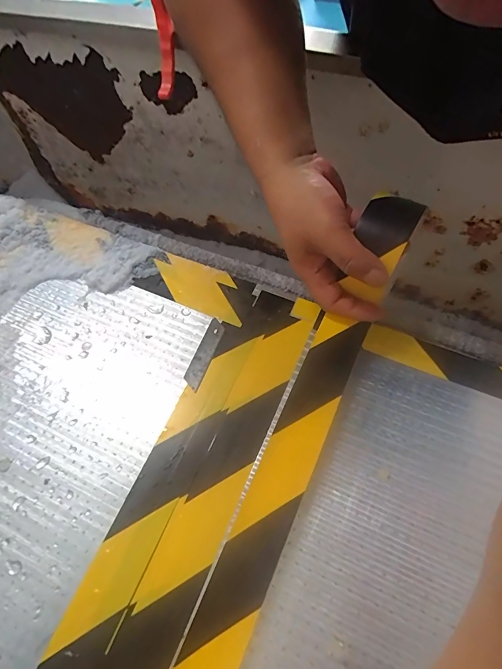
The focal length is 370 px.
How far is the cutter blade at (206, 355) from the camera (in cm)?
35.6
